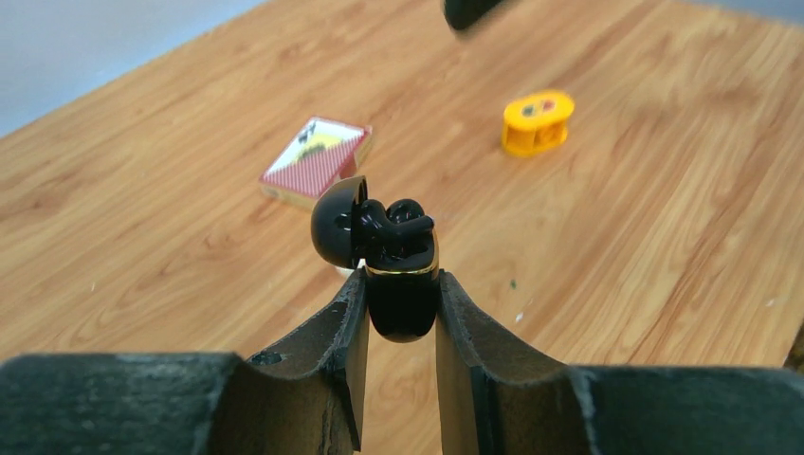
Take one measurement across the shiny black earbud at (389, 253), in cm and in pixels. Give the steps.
Physical span ≈ 5.1 cm
Opposite edges: (336, 184), (435, 314)
Span in the image = √((435 − 336)² + (314 − 184)²) = 163 px
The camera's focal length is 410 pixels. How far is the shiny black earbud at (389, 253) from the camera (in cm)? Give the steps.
Distance from the camera = focal length × physical span ÷ span in the image = 410 × 5.1 ÷ 163 = 12.8 cm
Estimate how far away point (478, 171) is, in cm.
36.1
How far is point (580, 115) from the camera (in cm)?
39.3
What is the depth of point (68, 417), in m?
0.031
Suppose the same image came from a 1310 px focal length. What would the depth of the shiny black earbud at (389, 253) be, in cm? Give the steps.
Distance from the camera = focal length × physical span ÷ span in the image = 1310 × 5.1 ÷ 163 = 41.0 cm
